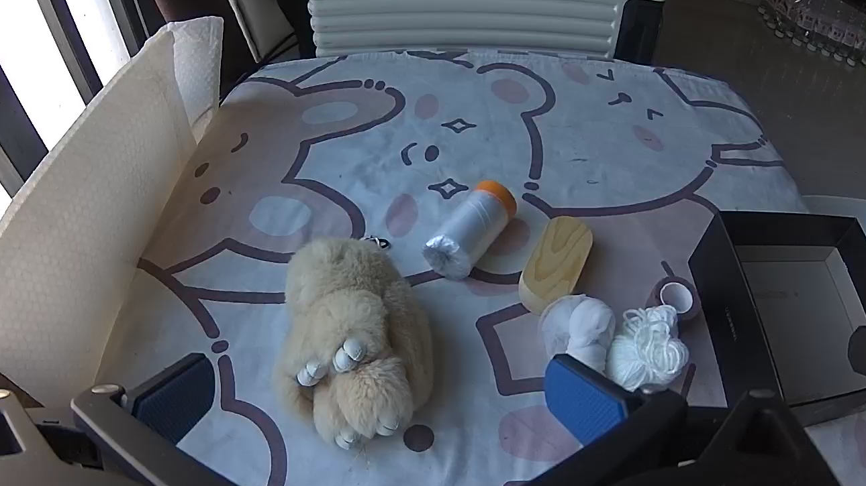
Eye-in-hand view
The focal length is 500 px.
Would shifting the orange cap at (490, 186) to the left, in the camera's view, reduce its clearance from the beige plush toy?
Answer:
Yes
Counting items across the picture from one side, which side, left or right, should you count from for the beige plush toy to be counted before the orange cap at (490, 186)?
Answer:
Left
